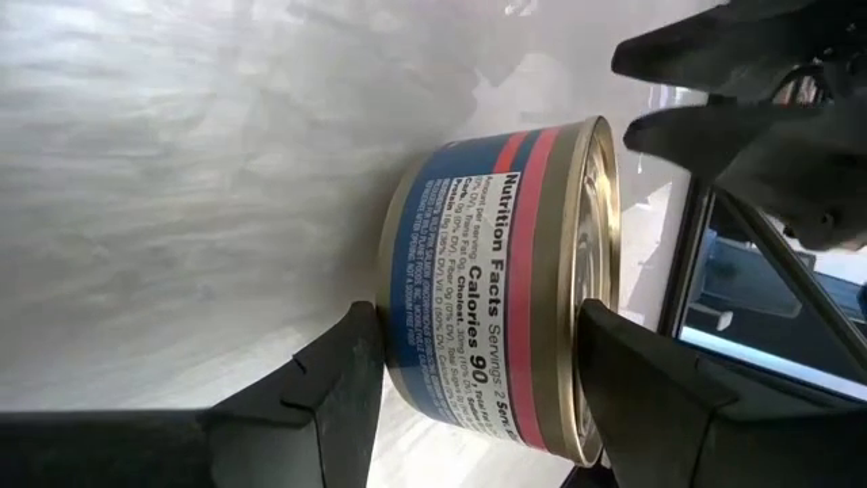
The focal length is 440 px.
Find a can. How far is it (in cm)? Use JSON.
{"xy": [501, 243], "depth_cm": 9.4}
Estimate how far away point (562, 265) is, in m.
0.088
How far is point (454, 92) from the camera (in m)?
0.149
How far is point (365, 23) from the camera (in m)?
0.113
